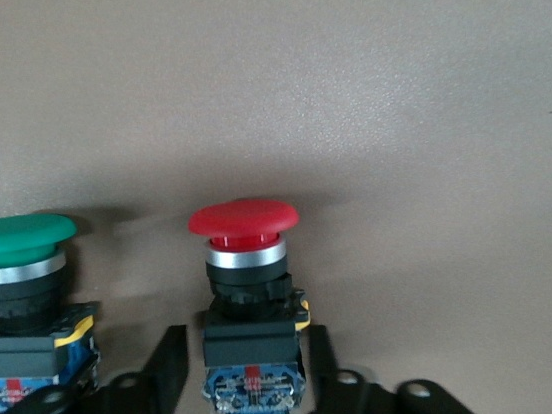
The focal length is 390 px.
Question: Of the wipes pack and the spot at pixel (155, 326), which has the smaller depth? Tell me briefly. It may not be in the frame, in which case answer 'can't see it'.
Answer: can't see it

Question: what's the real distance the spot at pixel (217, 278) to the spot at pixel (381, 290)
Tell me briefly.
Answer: About 2.8 inches.

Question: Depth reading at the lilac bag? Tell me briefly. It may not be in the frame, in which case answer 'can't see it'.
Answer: can't see it

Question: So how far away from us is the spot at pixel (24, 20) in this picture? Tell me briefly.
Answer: About 5.8 inches.

